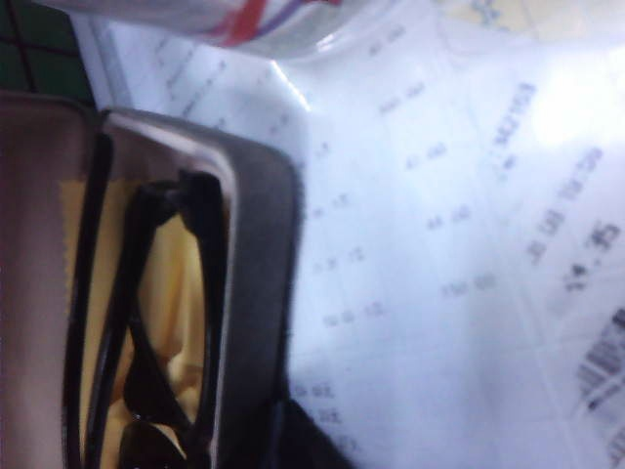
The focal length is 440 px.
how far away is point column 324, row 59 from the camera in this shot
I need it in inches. 3.2 in
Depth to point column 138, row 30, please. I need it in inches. 4.7 in
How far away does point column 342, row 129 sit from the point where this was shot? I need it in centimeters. 8.0 cm
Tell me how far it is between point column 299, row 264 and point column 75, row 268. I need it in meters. 0.068 m
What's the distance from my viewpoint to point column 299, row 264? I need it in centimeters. 9.1 cm
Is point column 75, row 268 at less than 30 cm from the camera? yes
